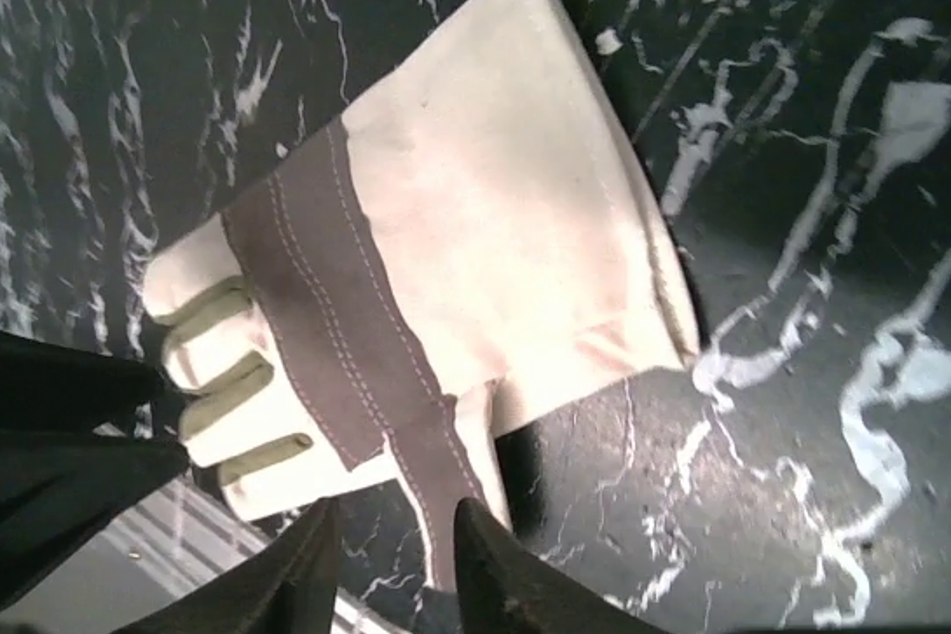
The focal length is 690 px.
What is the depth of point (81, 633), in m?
0.558
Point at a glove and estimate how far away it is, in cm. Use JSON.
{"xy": [452, 266], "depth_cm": 23.4}
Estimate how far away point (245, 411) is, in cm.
32.6
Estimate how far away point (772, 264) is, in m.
0.188
